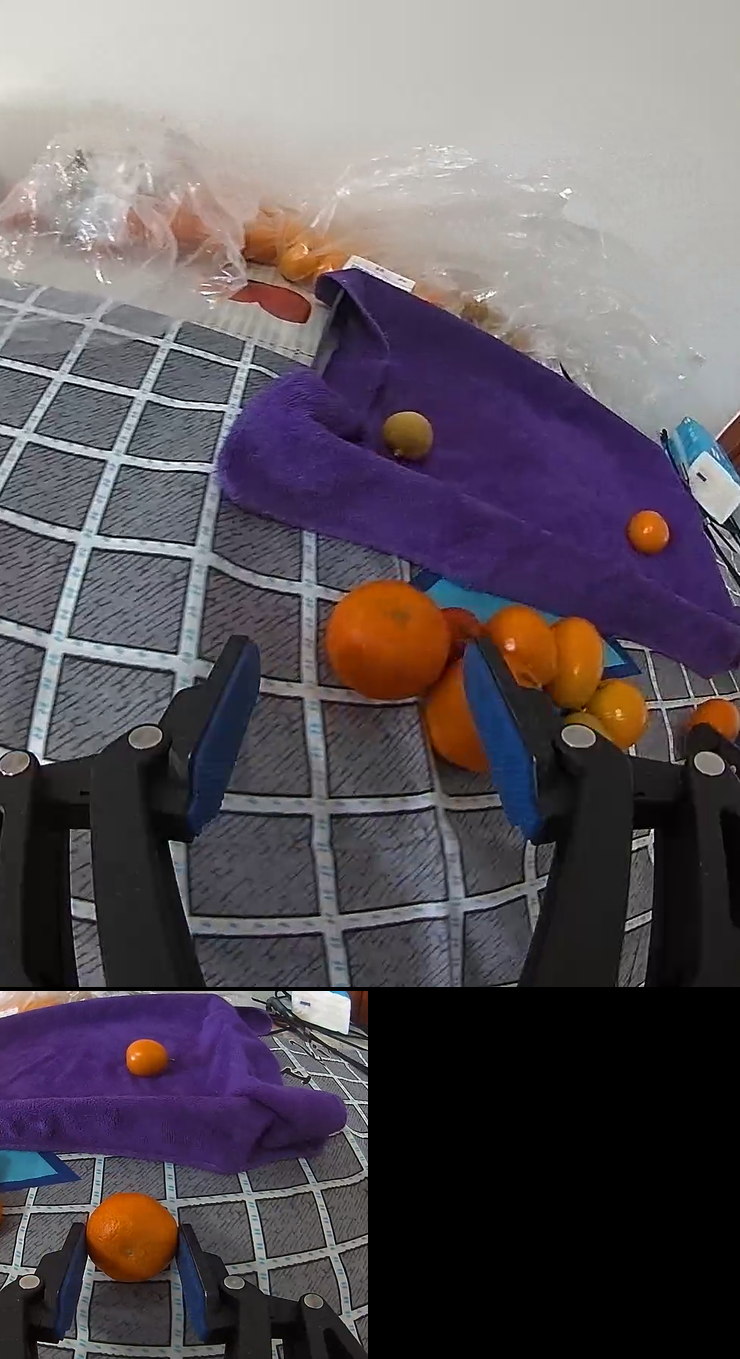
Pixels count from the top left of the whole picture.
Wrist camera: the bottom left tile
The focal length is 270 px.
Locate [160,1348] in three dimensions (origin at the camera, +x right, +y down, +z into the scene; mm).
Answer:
(-7, 76, 102)

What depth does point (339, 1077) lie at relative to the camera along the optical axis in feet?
0.74

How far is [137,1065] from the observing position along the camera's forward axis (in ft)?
0.65

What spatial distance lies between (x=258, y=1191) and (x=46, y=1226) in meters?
0.12

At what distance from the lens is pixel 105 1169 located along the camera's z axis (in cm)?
16.0

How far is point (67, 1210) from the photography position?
14.2 centimetres

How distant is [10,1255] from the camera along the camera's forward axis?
122 mm

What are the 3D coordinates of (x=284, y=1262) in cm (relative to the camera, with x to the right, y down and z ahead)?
(5.2, 4.3, 12.7)

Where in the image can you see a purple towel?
[109,1100]

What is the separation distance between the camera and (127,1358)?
98mm

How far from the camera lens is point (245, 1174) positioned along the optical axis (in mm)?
158

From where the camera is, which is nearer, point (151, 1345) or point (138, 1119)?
point (151, 1345)

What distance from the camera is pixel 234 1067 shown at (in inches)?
6.85

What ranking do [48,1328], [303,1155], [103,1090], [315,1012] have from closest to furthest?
[48,1328] → [303,1155] → [103,1090] → [315,1012]

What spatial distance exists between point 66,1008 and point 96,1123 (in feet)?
0.74

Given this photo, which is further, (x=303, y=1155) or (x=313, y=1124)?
(x=303, y=1155)

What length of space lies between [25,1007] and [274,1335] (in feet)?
1.44

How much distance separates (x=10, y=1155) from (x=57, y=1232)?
0.256 ft
